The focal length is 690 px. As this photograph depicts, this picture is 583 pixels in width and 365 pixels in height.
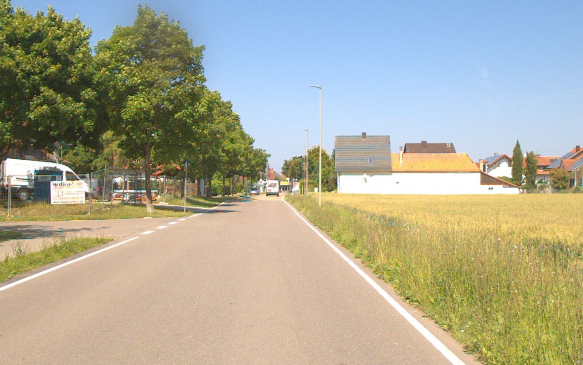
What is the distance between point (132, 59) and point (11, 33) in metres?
8.76

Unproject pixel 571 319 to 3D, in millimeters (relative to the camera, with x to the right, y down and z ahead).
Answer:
(2293, 1070, 5622)

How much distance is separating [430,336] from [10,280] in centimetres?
710

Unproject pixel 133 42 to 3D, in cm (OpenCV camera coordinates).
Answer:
(-838, -707, 3636)

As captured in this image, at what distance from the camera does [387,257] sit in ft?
39.9

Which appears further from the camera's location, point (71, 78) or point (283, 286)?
point (71, 78)

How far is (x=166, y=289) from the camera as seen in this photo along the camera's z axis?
33.2ft

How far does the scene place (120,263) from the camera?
1354 cm

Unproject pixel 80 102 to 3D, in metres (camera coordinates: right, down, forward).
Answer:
(-10.18, -3.65, 33.07)

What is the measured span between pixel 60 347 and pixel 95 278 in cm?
496

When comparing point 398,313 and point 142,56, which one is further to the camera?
point 142,56

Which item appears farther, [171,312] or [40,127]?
[40,127]

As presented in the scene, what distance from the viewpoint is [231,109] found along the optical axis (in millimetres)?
75538

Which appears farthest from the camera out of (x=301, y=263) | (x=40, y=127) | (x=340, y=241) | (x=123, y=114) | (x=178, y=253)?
(x=123, y=114)

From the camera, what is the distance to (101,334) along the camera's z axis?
7.06 meters

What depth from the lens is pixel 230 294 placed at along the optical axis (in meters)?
9.62

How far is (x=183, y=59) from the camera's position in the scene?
3739 cm

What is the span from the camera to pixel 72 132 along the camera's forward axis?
37.1 metres

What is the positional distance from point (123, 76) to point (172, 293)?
27244 millimetres

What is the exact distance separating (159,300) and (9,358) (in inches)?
131

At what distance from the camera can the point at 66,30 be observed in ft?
109

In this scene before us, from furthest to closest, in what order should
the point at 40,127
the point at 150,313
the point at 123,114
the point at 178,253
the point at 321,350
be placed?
1. the point at 123,114
2. the point at 40,127
3. the point at 178,253
4. the point at 150,313
5. the point at 321,350

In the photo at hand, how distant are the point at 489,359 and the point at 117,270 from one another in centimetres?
777
